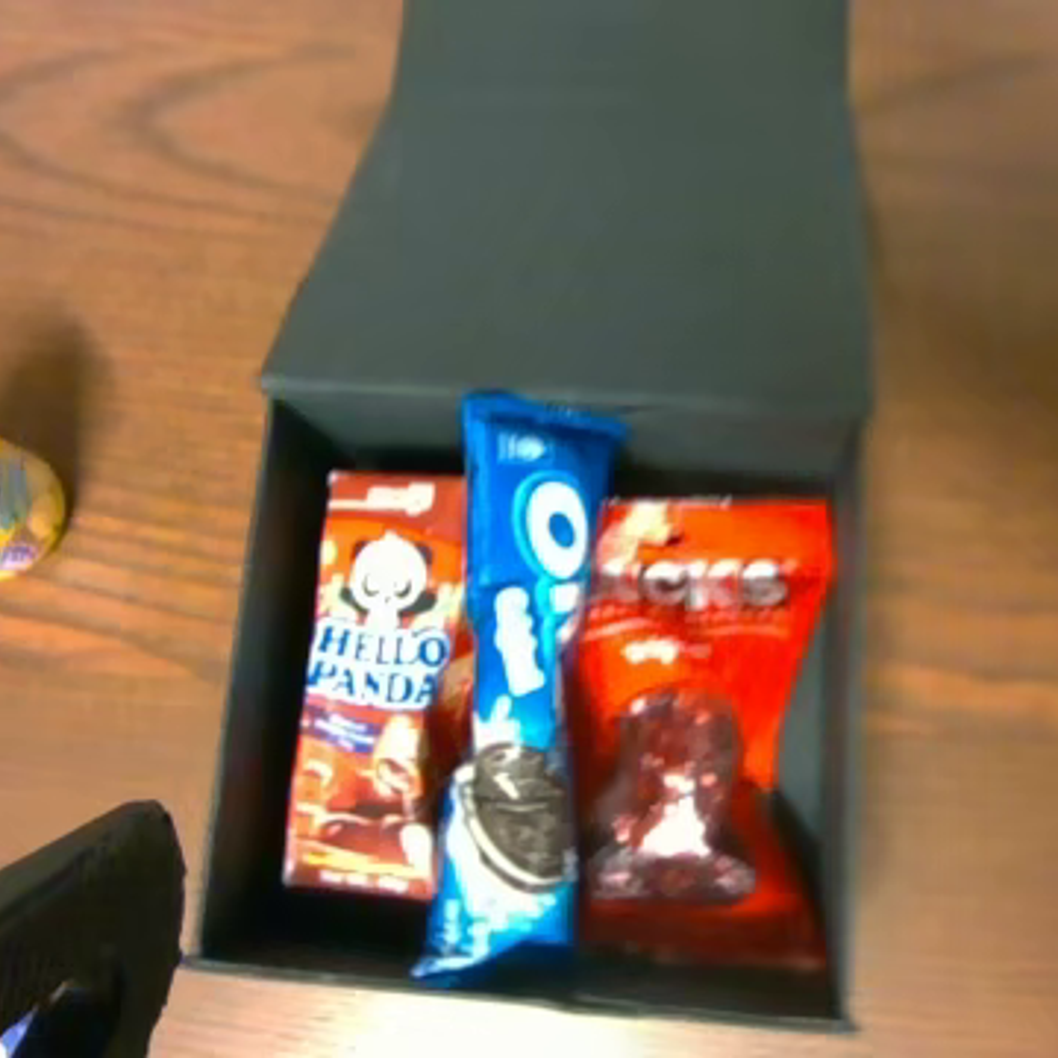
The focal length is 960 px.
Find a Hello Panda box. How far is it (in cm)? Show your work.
Position in the image: (386, 674)
Edge pixels: (361, 891), (410, 477)
Apparent span = sqrt((410 - 361)**2 + (891 - 477)**2) = 417 px
Real span ~ 13.8 cm
Depth = focal length * real span / apparent span = 960 * 13.8 / 417 = 31.8 cm
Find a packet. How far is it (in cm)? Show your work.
Position in the image: (712, 562)
Edge pixels: (695, 960), (705, 502)
Apparent span = sqrt((705 - 695)**2 + (960 - 502)**2) = 458 px
Real span ~ 14.9 cm
Depth = focal length * real span / apparent span = 960 * 14.9 / 458 = 31.2 cm
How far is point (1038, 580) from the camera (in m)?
0.36
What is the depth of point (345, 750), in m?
0.32
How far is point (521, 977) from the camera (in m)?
0.28
